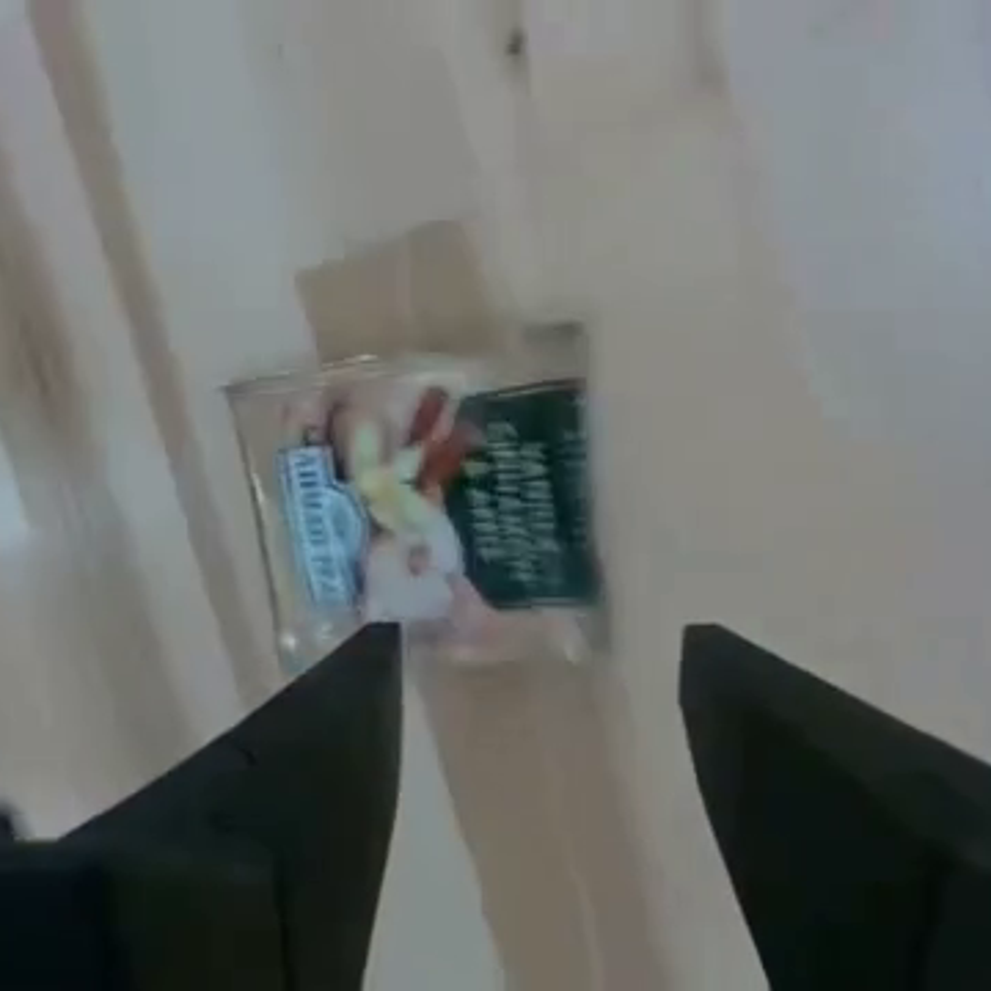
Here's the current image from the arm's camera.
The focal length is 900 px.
Does aligning the hand with the green-and-white tea sachet near column 430, row 502 involve moving right? Reply YES or NO.
NO.
Guess how far the green-and-white tea sachet near column 430, row 502 is from the lens. Reply in plain English.
17.8 cm.
